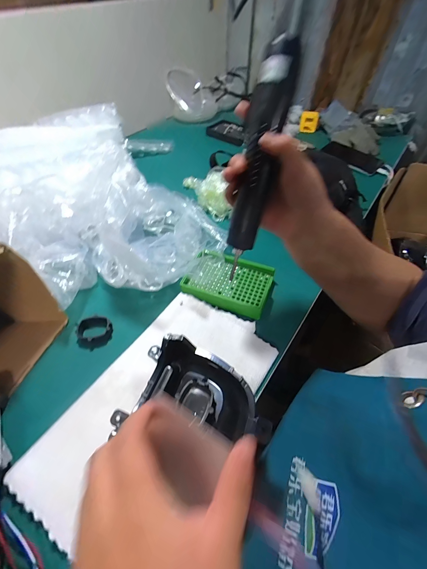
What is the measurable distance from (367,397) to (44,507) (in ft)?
1.130

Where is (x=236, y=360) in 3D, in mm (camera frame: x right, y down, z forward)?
(32, 105, 348)

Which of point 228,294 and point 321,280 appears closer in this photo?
point 321,280

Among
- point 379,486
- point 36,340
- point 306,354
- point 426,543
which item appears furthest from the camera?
point 306,354

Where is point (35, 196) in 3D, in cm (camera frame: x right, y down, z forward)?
(-27.3, -13.4, 38.7)

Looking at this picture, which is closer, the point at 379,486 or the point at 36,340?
the point at 379,486

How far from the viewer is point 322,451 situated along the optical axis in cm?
27.1

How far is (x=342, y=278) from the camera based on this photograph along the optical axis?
310 mm

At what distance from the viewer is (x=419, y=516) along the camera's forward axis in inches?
7.00

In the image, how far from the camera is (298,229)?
28.2cm

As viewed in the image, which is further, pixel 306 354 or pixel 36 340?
pixel 306 354

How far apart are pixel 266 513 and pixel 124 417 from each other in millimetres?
188

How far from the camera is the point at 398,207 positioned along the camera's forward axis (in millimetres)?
781

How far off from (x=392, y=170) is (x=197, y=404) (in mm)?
746

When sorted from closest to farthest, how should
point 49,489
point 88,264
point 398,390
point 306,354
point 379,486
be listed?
1. point 379,486
2. point 398,390
3. point 49,489
4. point 88,264
5. point 306,354

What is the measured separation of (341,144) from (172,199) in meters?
0.558

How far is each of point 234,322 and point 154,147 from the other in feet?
2.075

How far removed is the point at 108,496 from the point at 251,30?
52.94 inches

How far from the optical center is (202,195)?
548 millimetres

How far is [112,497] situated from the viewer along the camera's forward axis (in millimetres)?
141

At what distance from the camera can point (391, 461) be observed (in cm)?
21.2

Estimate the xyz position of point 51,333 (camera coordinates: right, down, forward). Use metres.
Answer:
(-0.248, 0.075, 0.387)

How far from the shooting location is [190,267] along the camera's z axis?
430 millimetres
